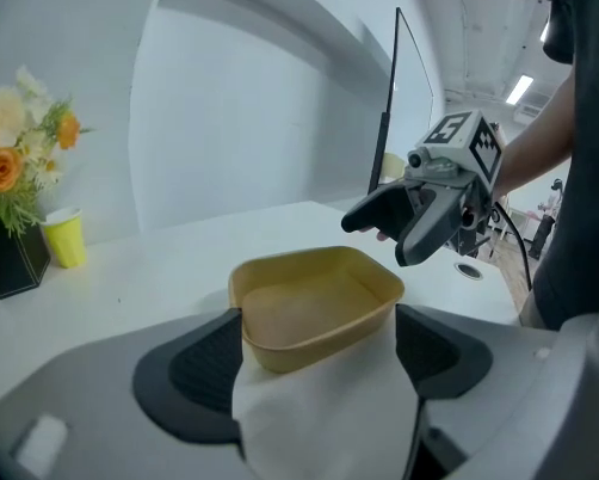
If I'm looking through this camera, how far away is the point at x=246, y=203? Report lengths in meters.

Approximately 0.66 m

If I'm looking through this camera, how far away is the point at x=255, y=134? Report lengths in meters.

Approximately 0.57 m

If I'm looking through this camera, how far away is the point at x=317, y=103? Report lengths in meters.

Approximately 0.67 m

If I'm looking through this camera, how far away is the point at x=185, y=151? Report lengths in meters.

Approximately 0.44 m

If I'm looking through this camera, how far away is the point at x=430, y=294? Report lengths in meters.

Approximately 0.22 m

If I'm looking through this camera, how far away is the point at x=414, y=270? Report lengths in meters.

Approximately 0.27 m

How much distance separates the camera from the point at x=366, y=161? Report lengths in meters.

Approximately 1.10 m

